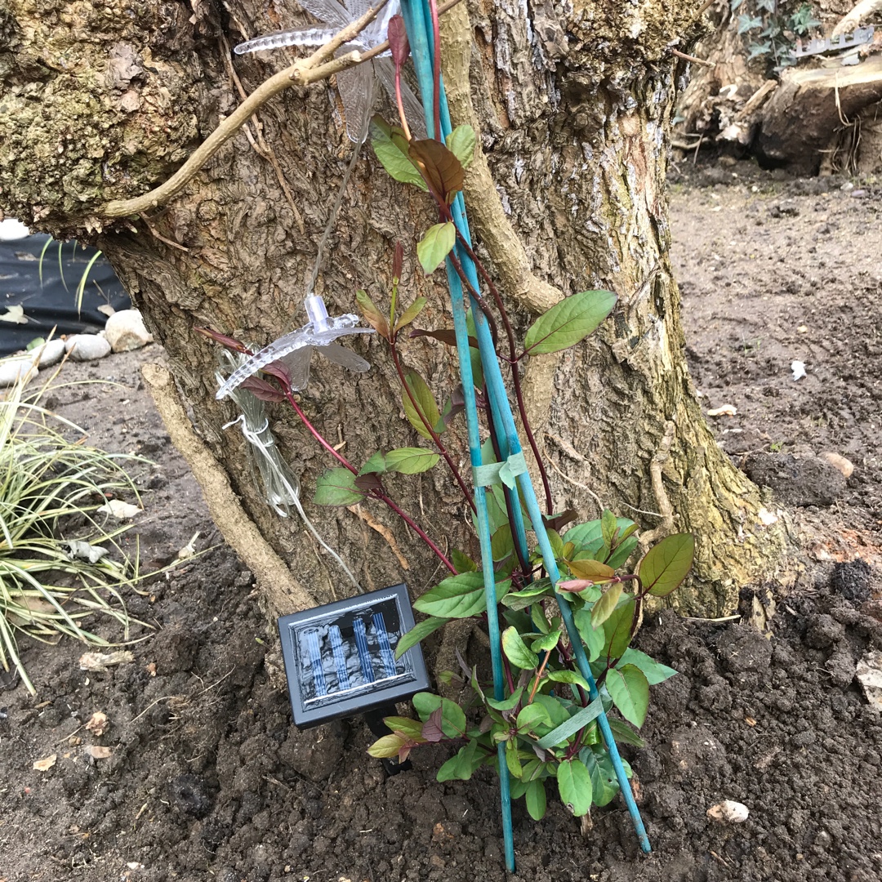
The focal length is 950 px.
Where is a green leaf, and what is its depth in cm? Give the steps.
Location: (458, 596)
Opposite edges: (414, 607), (510, 583)
Size in the image = √((510 - 414)² + (607 - 583)²) = 99 px
True size ≈ 7.4 cm
Distance from the camera = focal length · true size / size in the image = 950 · 7.4 / 99 = 71.0 cm
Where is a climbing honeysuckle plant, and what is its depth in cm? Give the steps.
Location: (520, 572)
Opposite edges: (390, 23), (582, 813)
Size in the image = √((582 - 390)² + (813 - 23)²) = 813 px
True size ≈ 60.1 cm
Distance from the camera = focal length · true size / size in the image = 950 · 60.1 / 813 = 70.2 cm
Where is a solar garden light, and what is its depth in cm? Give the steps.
Location: (353, 661)
Opposite edges: (307, 728), (403, 583)
Size in the image = √((403 - 307)² + (728 - 583)²) = 174 px
True size ≈ 14.5 cm
Distance from the camera = focal length · true size / size in the image = 950 · 14.5 / 174 = 79.2 cm
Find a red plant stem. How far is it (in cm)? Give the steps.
Location: (514, 370)
Opposite edges: (459, 232), (551, 513)
Size in the image = √((551 - 459)² + (513 - 232)²) = 296 px
True size ≈ 20.4 cm
Distance from the camera = focal length · true size / size in the image = 950 · 20.4 / 296 = 65.5 cm
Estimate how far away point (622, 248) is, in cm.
79.7
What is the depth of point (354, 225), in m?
0.721
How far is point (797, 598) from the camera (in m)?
0.995
